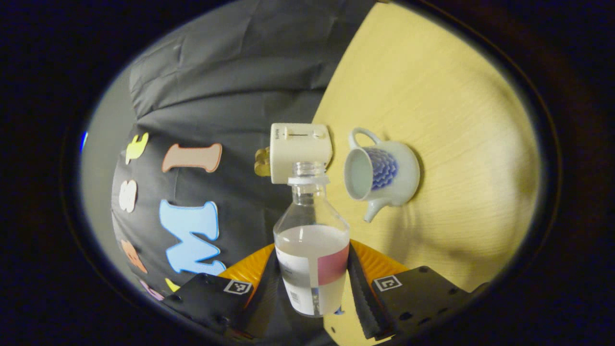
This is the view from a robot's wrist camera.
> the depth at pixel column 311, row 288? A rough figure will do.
9cm.
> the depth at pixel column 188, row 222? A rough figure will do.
42cm.
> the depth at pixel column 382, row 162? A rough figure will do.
13cm.
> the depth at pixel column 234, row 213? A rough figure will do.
49cm.
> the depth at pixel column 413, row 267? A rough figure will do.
13cm.
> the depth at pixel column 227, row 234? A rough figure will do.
46cm.
